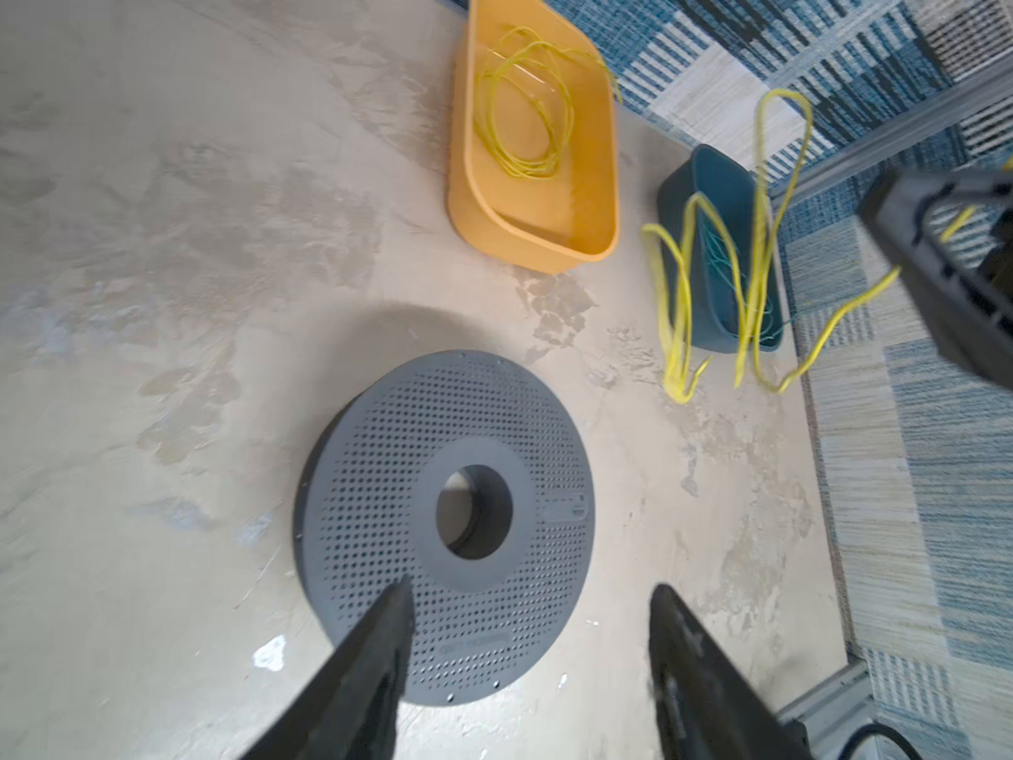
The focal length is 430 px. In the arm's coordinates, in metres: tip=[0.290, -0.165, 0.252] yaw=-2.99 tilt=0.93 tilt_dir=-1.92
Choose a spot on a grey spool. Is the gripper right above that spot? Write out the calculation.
Grey spool: at (460, 413)
Where the gripper would land: (352, 555)
Offset right in the image ≈ 0.057 m
Offset up in the image ≈ 0.079 m
Image right, in the arm's axes = (cos(yaw), sin(yaw)) = (cos(-2.99), sin(-2.99)) = (-0.989, -0.151)
Image up, in the arm's axes = (-sin(yaw), cos(yaw)) = (0.151, -0.989)
Move = offset right · image right + offset up · image up = 0.057 · (-0.989, -0.151) + 0.079 · (0.151, -0.989) = (-0.044, -0.087) m
Target = tip + move = (0.290, -0.165) + (-0.044, -0.087) = (0.246, -0.252) m
Length of the move = √((-0.044)² + (-0.087)²) = 0.097 m
Lined up (within 0.02 m)? 0.097 ≥ 0.02, so no
